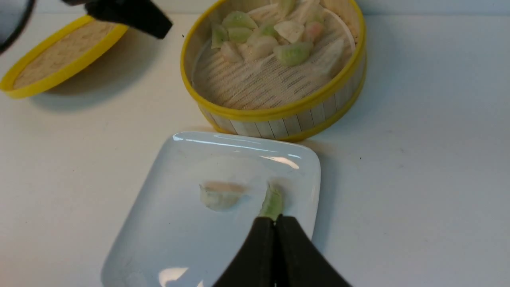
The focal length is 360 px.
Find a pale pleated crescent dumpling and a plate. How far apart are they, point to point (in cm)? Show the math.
Pale pleated crescent dumpling: pixel (293, 54), depth ~ 51.5 cm
Plate: pixel (179, 241), depth ~ 45.0 cm
Offset in the image plane ~ 29.0 cm
Depth offset = 51.5 - 45.0 = 6.5 cm
Straight-line distance = sqrt(offset in the image plane**2 + depth offset**2) = sqrt(29.0**2 + 6.5**2) = 29.7 cm
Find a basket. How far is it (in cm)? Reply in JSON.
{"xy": [289, 122], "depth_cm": 45.8}
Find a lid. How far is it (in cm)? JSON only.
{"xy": [77, 45], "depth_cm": 69.9}
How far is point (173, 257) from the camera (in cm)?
44.1
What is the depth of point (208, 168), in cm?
49.5
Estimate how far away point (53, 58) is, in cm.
69.6
